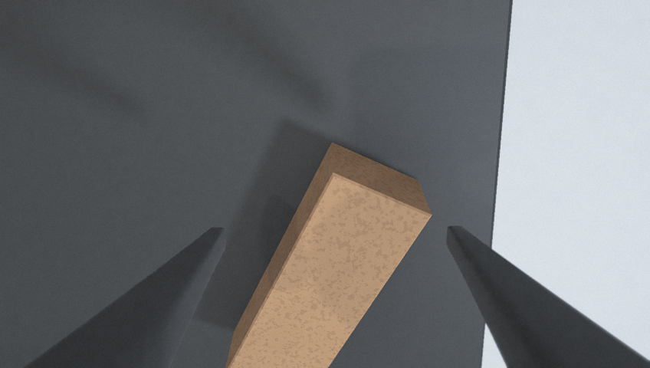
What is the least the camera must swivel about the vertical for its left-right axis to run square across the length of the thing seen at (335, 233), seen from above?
Roughly 25°
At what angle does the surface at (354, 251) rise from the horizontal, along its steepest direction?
Roughly 0°
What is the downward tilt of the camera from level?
Roughly 63°
